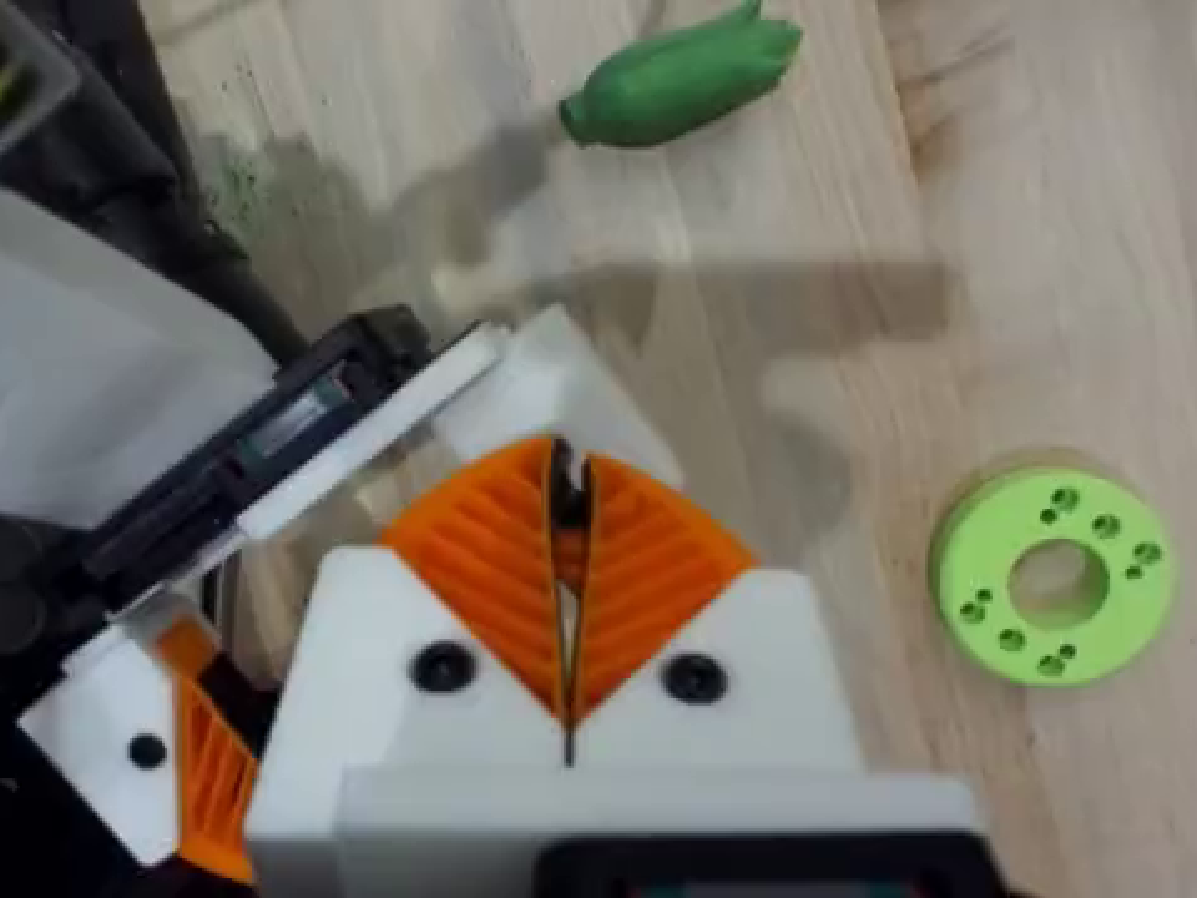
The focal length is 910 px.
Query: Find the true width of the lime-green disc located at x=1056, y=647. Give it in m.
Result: 0.09m.
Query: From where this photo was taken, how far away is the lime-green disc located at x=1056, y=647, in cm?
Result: 36cm.
